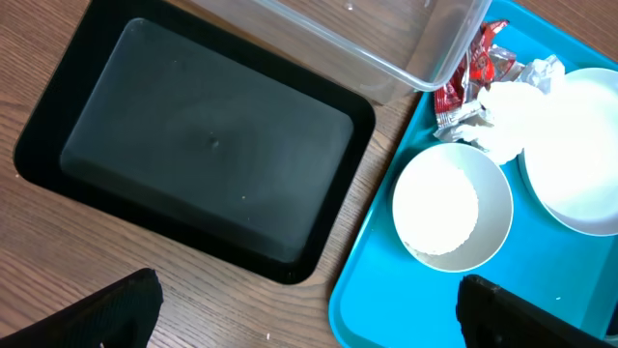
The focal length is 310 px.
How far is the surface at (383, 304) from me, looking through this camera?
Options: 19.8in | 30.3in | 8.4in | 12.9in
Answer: 12.9in
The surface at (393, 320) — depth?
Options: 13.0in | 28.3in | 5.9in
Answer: 13.0in
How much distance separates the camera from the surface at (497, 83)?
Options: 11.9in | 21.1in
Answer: 11.9in
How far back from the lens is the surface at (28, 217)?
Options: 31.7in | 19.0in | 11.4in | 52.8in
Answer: 11.4in
